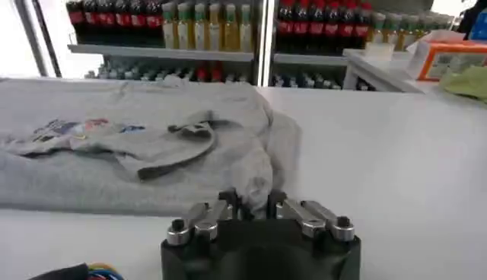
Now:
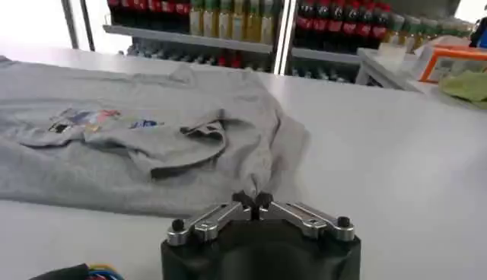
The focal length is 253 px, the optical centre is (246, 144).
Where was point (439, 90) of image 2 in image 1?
[441, 89]
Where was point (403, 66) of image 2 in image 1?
[395, 65]
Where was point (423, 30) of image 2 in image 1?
[405, 26]
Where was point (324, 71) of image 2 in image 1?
[309, 75]
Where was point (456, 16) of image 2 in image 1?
[433, 10]
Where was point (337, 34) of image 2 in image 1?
[319, 36]
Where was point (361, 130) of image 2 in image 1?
[378, 150]
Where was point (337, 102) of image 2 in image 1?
[339, 114]
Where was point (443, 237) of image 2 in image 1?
out of view
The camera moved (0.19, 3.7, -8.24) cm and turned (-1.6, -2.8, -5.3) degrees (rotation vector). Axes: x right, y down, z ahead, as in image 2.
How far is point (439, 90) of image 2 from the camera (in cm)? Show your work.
Same point in image 1: (441, 89)
Lens distortion: small
Corrected for the turn = (441, 89) rotated by (1.6, 2.8, 5.3) degrees = (468, 99)
Disparity in x = 468 - 439 = 29 px
Pixels from centre = 468 - 246 = 222 px
Depth = (focal length × move right - pixels from centre × move ahead) / disparity = (253 × 0.19 - 222 × (-8.24)) / 29 = (48.07 - (-1829.28)) / 29 = 1877.35 / 29 = 64.7 cm
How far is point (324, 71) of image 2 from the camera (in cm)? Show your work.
Same point in image 1: (309, 75)
Lens distortion: small
Corrected for the turn = (309, 75) rotated by (1.6, 2.8, 5.3) degrees = (329, 73)
Disparity in x = 329 - 324 = 5 px, too small to triangulate
Depth ≈ 141.6 cm
